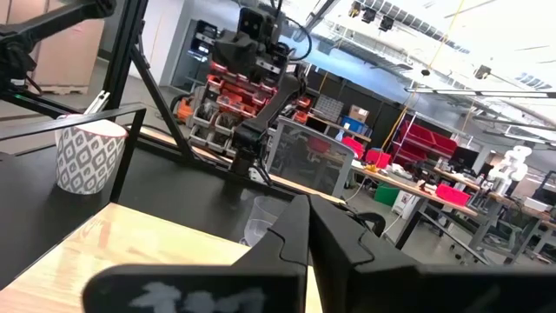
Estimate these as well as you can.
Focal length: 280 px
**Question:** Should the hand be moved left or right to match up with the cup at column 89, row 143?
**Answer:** Left

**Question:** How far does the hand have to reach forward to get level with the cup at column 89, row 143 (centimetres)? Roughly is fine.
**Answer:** 30 centimeters

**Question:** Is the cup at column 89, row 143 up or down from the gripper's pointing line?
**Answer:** Down

